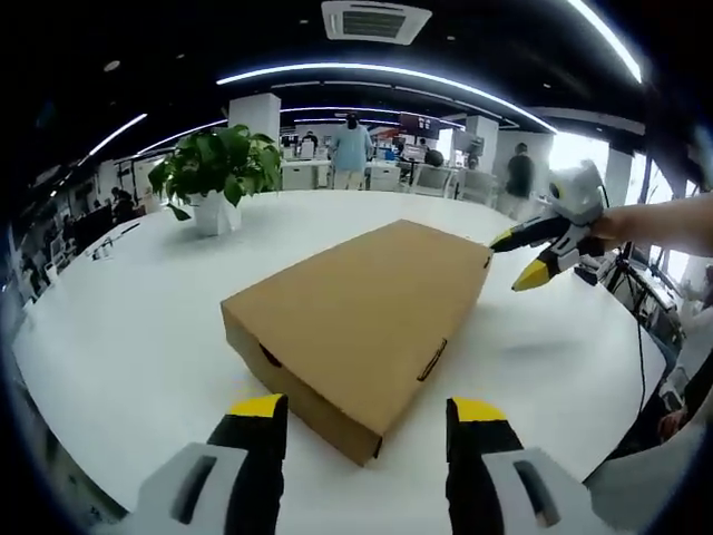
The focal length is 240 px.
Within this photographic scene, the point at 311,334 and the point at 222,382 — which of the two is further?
the point at 222,382

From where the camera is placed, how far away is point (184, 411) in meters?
0.16

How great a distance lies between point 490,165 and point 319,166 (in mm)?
4636

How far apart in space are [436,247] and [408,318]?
14.6 centimetres

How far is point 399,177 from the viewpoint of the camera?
281.0 cm

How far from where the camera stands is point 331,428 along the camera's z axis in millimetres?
130

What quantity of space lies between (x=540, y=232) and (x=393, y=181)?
2.91m

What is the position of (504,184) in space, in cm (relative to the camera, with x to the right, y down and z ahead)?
(202.8, -158.5, 280.7)

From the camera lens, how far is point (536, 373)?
22.8 cm

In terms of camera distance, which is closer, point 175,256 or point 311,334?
point 311,334

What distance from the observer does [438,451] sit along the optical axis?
0.16m

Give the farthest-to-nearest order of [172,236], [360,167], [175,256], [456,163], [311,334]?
[456,163], [360,167], [172,236], [175,256], [311,334]

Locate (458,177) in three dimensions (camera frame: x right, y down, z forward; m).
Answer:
(1.255, -1.566, 2.811)

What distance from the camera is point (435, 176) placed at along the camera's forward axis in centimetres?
224.2

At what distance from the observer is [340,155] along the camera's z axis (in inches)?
93.47

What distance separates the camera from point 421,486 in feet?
0.44

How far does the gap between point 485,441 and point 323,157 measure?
5.55m

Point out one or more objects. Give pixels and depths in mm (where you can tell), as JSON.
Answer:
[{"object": "white pot", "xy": [215, 215], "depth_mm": 486}, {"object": "closed brown cardboard shoe box", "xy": [358, 312], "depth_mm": 161}, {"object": "white table", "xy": [134, 323]}]
